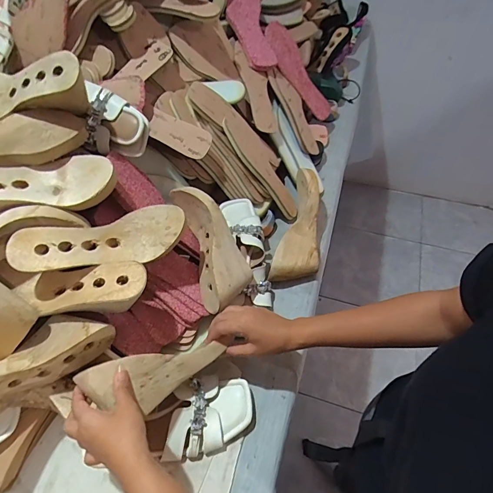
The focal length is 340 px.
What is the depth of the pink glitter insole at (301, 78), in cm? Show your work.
Opposite edges: (269, 23), (322, 121)
Physical span: about 26.2 cm
Apparent span = sqrt((322 - 269)^2 + (121 - 23)^2) = 111 px
Distance = focal length * physical span / apparent span = 340 * 26.2 / 111 = 80.3 cm
